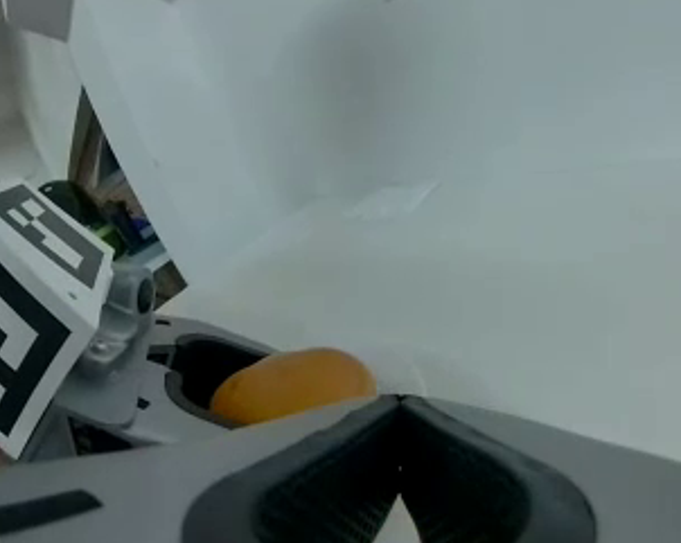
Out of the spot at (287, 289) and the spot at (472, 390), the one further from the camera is the spot at (287, 289).
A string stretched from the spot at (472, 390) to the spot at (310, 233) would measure 0.416 meters.
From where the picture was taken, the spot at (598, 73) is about 0.265 meters away.
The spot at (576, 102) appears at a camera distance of 0.301 meters.
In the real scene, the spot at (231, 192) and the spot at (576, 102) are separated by 0.772 meters, point to point.
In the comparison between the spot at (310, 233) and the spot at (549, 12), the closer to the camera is the spot at (549, 12).
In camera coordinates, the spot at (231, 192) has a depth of 0.846 meters.
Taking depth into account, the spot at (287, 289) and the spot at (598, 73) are 0.450 meters apart.
